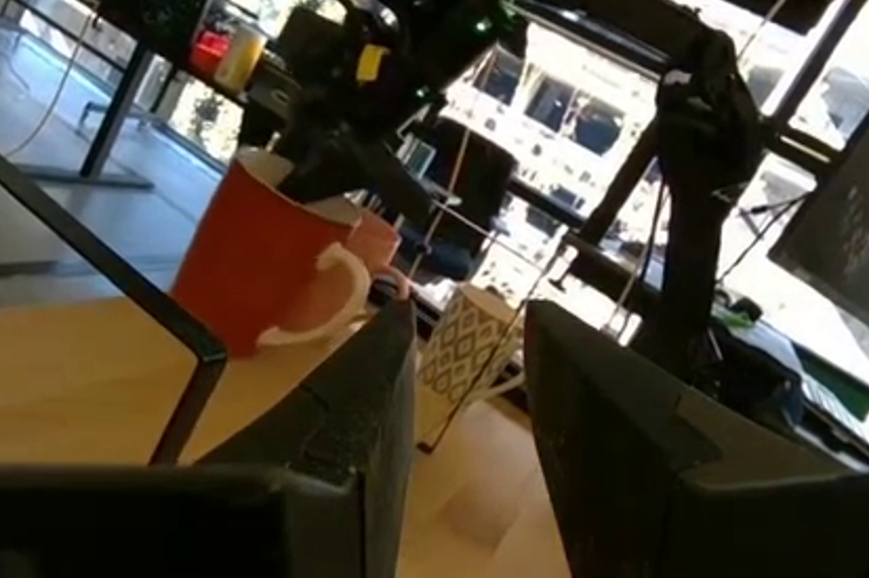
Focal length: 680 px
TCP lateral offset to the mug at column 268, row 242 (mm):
left: 96
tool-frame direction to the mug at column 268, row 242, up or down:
down
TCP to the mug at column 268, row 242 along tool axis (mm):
295
